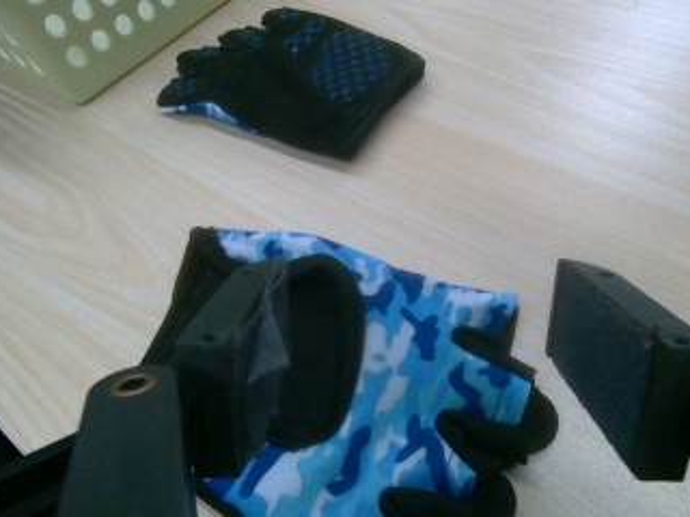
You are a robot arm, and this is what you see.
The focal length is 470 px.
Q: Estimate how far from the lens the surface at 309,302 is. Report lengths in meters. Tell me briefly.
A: About 0.138 m from the camera.
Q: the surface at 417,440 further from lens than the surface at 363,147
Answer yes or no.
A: No.
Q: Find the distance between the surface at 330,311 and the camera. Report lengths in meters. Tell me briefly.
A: 0.137 m.
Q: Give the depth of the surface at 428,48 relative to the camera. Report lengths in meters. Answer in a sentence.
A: I'd say 0.238 m.
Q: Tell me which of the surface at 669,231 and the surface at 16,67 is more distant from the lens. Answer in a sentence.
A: The more distant is the surface at 16,67.
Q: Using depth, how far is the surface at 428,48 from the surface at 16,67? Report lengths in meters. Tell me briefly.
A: Approximately 0.216 m.
